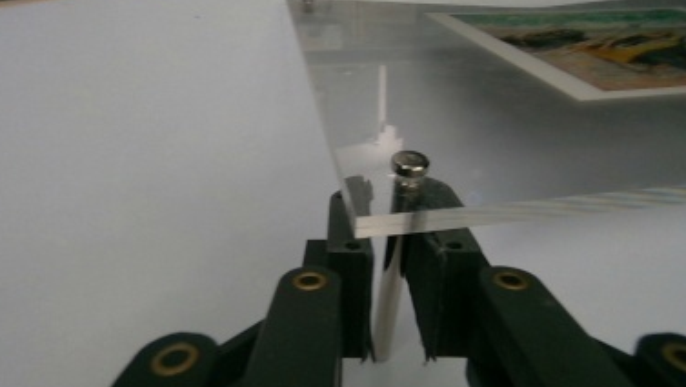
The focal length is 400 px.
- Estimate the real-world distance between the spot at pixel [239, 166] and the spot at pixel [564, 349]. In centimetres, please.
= 14.6
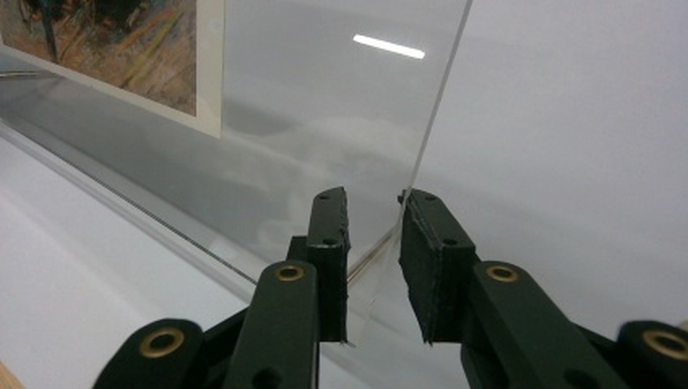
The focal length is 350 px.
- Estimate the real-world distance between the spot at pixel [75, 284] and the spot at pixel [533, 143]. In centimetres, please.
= 25.5
